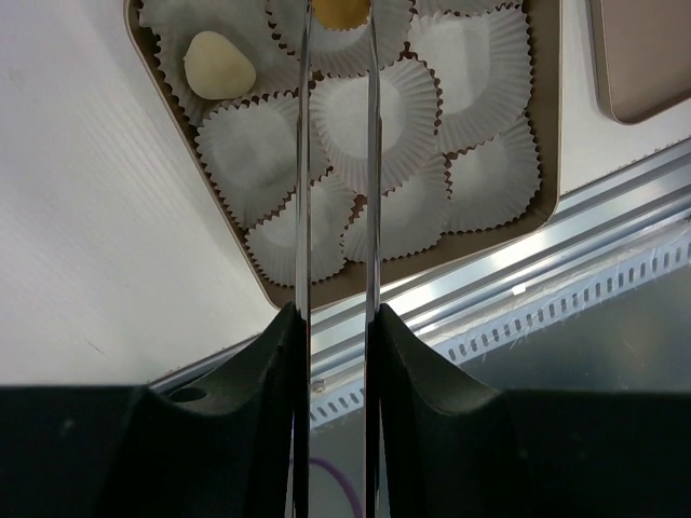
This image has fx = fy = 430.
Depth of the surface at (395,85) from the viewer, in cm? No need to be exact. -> 23 cm
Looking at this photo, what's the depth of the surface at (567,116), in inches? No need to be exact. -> 11 in
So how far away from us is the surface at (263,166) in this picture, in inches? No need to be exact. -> 10 in
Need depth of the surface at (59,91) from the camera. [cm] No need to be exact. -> 22 cm
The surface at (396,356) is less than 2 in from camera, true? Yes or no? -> no
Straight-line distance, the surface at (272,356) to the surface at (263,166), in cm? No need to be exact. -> 17 cm
